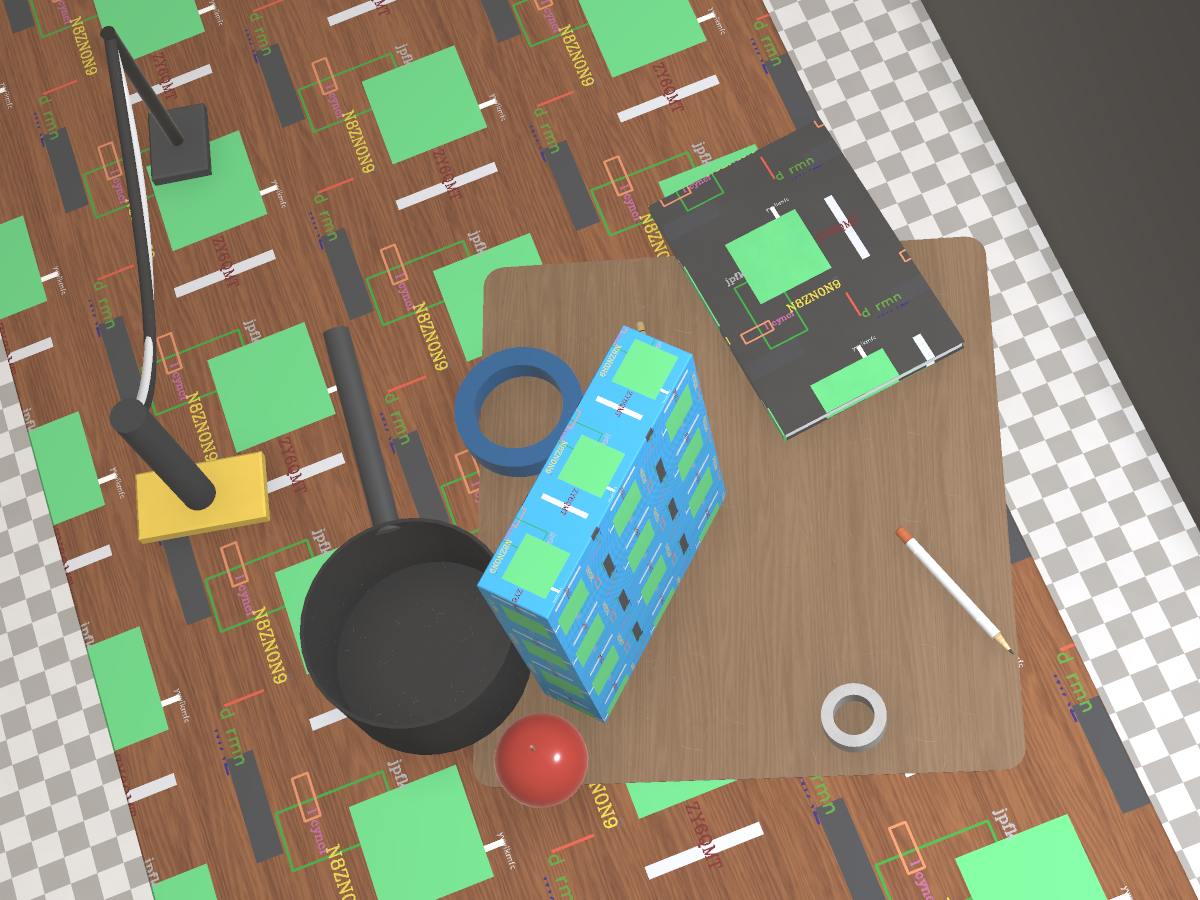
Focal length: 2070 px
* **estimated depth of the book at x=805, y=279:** 1.75 metres
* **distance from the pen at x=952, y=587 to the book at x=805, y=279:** 0.30 metres
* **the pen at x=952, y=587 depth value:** 1.63 metres
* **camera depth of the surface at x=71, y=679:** 2.40 metres
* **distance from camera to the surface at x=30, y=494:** 2.50 metres
